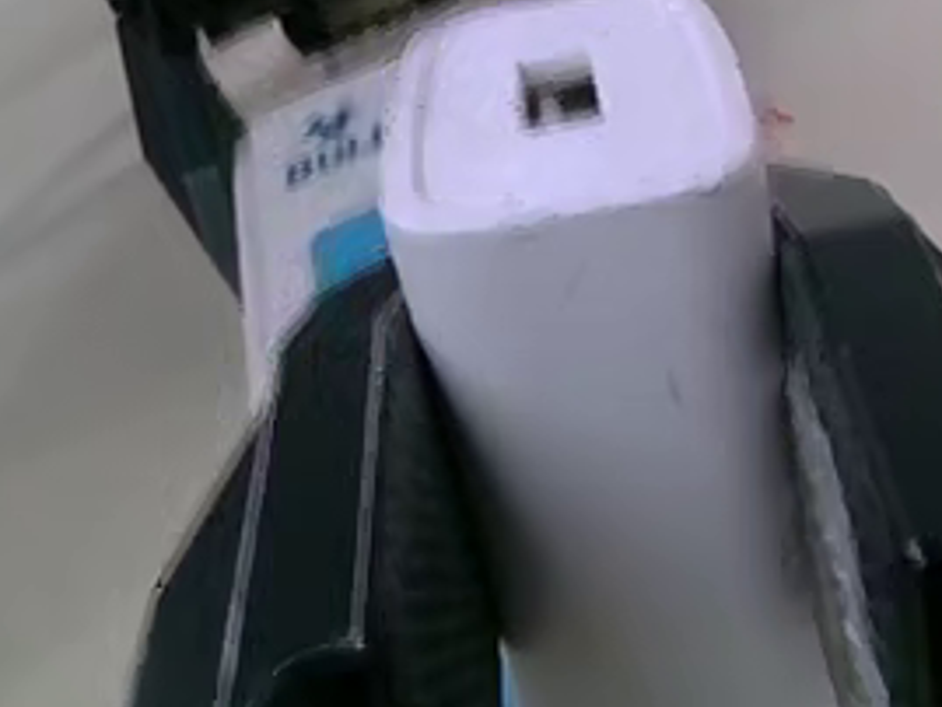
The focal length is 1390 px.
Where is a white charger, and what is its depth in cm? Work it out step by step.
Pixel: (572, 176)
Endpoints: (457, 422), (778, 369)
Span in the image = √((778 − 457)² + (422 − 369)²) = 325 px
Real span ≈ 1.9 cm
Distance from the camera = focal length × real span / span in the image = 1390 × 1.9 / 325 = 8.1 cm
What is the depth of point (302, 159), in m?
0.21
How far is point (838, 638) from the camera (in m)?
0.07
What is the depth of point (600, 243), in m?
0.07
